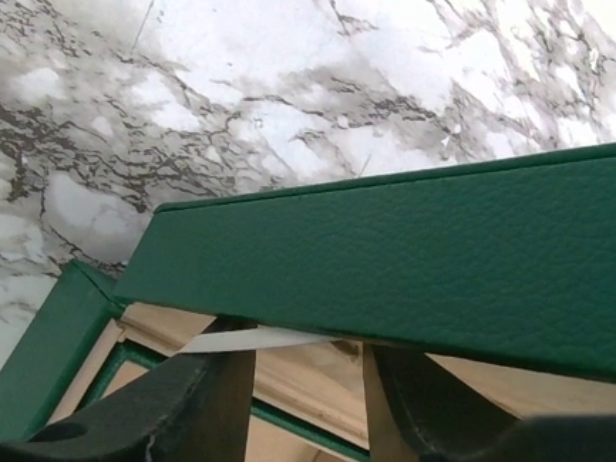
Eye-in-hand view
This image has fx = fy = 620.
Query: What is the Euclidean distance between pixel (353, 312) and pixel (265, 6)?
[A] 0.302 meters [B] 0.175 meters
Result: [B] 0.175 meters
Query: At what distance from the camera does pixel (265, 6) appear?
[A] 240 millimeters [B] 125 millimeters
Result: [A] 240 millimeters
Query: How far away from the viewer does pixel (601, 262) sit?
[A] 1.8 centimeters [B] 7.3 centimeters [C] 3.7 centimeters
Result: [B] 7.3 centimeters
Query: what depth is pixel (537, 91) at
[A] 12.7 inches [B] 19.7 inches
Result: [A] 12.7 inches
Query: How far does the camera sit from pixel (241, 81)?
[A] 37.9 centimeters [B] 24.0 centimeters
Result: [B] 24.0 centimeters
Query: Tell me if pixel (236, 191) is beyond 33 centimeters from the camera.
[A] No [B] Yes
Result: [A] No
